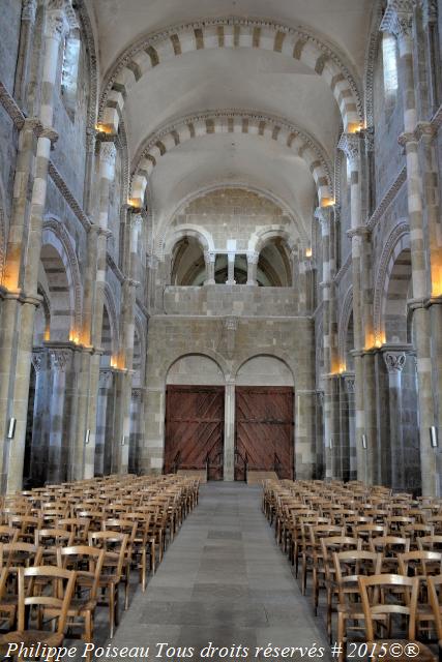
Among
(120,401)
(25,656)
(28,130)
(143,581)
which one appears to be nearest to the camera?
(25,656)

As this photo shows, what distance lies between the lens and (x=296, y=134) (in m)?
24.2

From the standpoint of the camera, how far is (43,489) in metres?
11.7

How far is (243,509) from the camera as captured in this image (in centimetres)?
1594

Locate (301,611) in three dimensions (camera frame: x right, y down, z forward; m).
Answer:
(0.86, 3.01, 6.36)

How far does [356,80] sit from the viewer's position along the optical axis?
62.3 ft

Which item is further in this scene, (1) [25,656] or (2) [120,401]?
(2) [120,401]

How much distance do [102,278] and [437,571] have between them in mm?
13549

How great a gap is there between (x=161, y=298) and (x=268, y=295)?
16.7 ft

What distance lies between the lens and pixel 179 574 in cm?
794

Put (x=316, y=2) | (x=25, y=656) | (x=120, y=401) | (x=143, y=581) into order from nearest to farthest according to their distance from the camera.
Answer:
(x=25, y=656), (x=143, y=581), (x=316, y=2), (x=120, y=401)

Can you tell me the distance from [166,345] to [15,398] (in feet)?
52.6

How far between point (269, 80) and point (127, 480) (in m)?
15.5

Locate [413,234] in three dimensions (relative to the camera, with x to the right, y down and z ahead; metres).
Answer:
(4.11, -2.07, 12.69)

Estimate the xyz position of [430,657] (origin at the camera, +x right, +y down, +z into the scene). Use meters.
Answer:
(1.39, 2.18, 3.96)

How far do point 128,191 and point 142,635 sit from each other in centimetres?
1993

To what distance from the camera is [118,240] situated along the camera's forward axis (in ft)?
73.8

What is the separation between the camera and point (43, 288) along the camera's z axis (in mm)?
19812

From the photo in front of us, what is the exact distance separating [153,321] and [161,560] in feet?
63.8

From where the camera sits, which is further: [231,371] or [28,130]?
[231,371]

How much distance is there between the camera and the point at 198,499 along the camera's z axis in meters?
18.1

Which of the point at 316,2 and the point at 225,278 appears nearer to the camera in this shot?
the point at 316,2

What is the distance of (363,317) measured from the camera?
1727 centimetres
